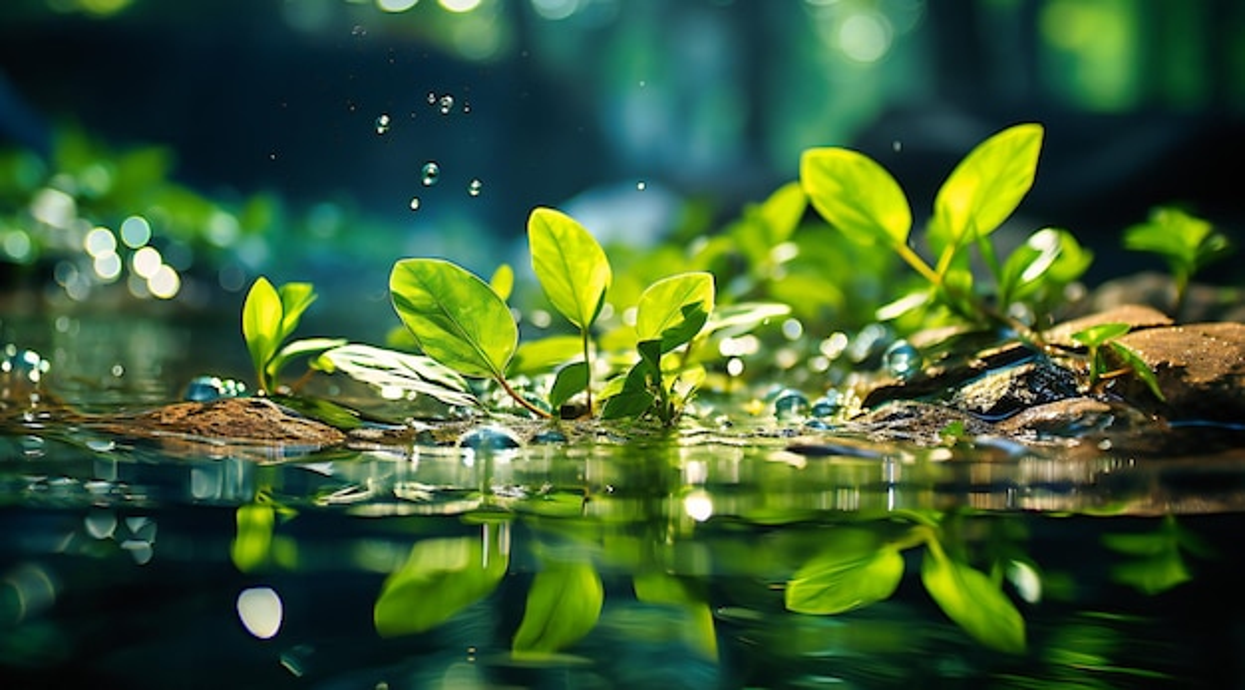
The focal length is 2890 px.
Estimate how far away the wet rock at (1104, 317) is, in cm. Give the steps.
Opposite edges: (1044, 337), (1163, 313)
Physical size ≈ 2.4 cm
Size in pixels = √((1163 - 1044)² + (337 - 313)²) = 121 px
Depth = focal length · physical size / size in pixels = 2890 · 2.4 / 121 = 57.3 cm
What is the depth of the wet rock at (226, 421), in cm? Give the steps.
Opposite edges: (131, 424), (340, 429)
Physical size ≈ 3.7 cm
Size in pixels = √((340 - 131)² + (429 - 424)²) = 209 px
Depth = focal length · physical size / size in pixels = 2890 · 3.7 / 209 = 51.2 cm
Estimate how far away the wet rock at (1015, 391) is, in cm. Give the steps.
Opposite edges: (954, 408), (1078, 370)
Physical size ≈ 2.4 cm
Size in pixels = √((1078 - 954)² + (408 - 370)²) = 130 px
Depth = focal length · physical size / size in pixels = 2890 · 2.4 / 130 = 53.4 cm
